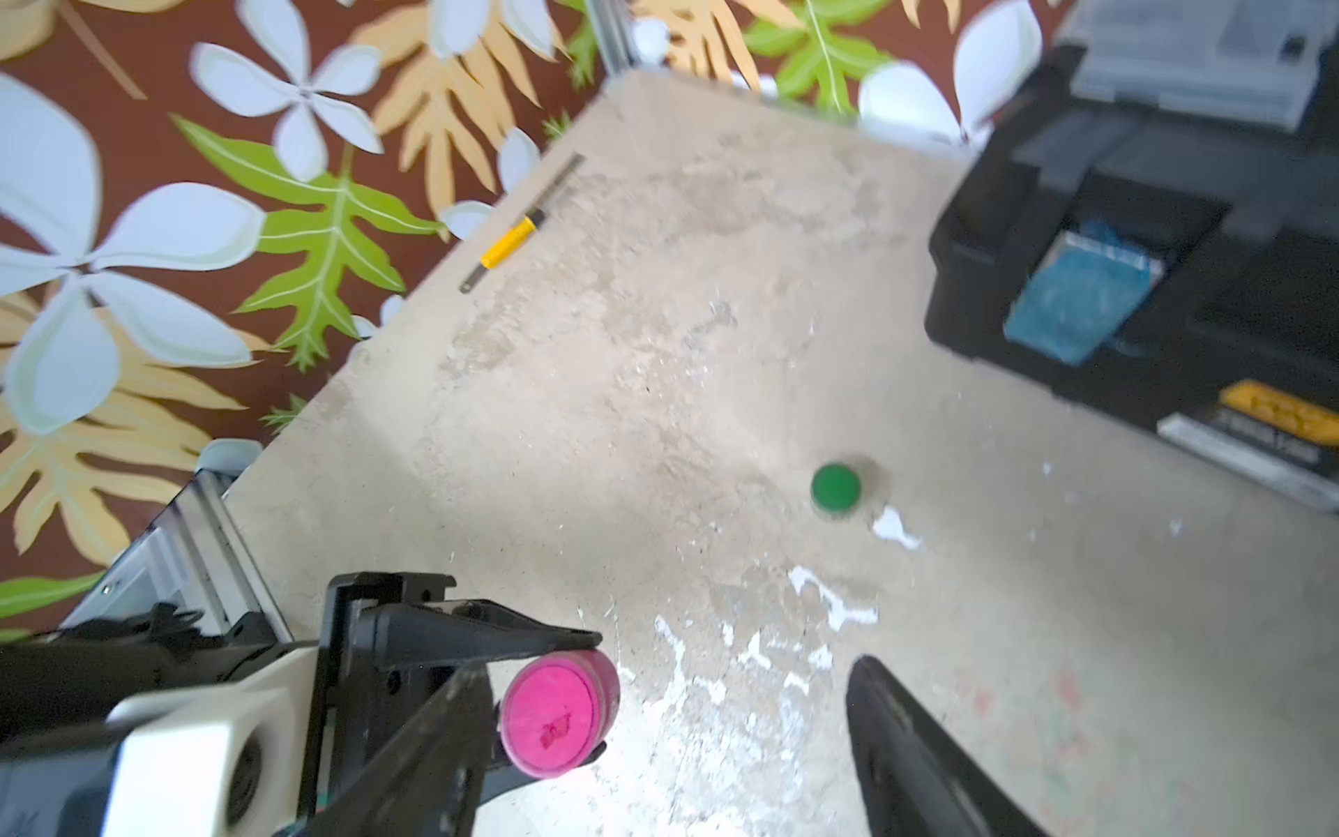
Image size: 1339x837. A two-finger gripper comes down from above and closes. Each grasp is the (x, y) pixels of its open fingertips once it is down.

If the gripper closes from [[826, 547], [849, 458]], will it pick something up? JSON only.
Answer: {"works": true}

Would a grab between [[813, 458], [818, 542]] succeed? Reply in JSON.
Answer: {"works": true}

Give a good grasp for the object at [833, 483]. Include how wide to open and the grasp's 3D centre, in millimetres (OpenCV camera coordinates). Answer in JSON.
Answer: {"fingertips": [[796, 490], [872, 510]], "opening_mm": 53, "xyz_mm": [122, 56, 345]}

